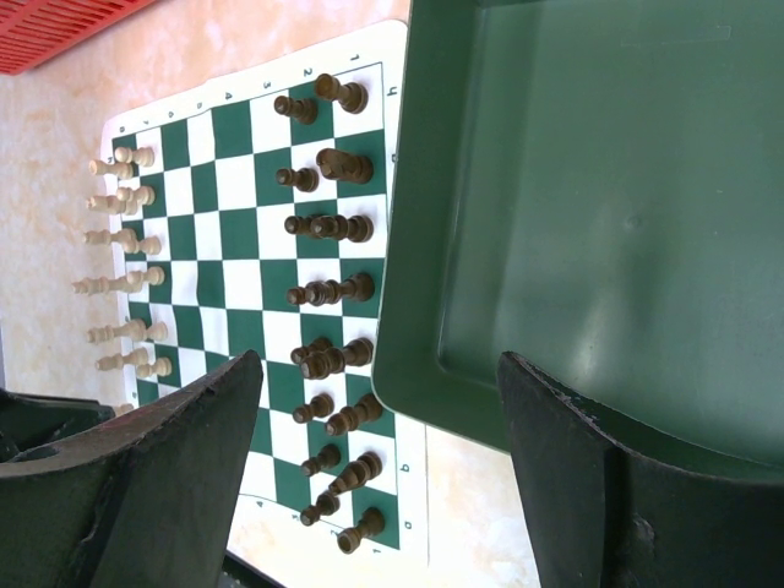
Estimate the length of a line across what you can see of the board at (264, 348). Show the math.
Real size ≈ 33.3 cm
Opposite edges: (252, 69), (273, 523)
Size in the image = √((273 − 252)² + (523 − 69)²) = 454 px
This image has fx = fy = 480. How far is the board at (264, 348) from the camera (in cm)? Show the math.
Distance from the camera = focal length × real size ÷ size in the image = 480 × 33.3 ÷ 454 = 35.2 cm
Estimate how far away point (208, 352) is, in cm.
38.8
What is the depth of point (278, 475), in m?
0.358
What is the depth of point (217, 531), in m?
0.109
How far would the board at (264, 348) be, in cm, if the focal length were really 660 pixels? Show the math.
Distance from the camera = focal length × real size ÷ size in the image = 660 × 33.3 ÷ 454 = 48.4 cm
